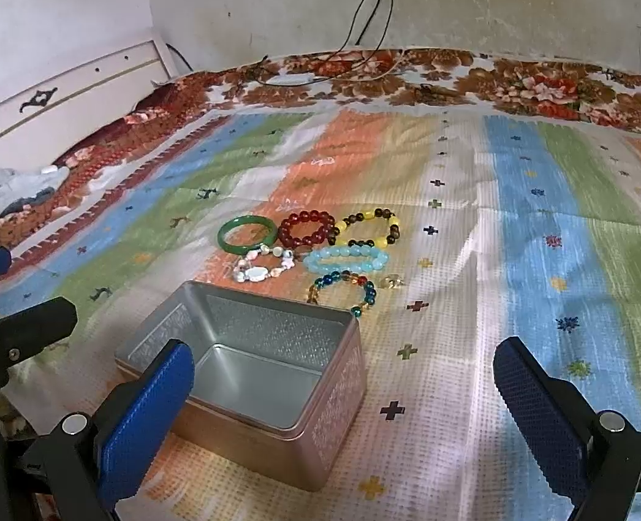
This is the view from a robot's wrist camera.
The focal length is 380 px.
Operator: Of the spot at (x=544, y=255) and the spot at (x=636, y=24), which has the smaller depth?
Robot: spot at (x=544, y=255)
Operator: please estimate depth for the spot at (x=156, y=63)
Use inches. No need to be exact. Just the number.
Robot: 47
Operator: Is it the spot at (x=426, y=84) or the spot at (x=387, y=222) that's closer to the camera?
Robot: spot at (x=387, y=222)
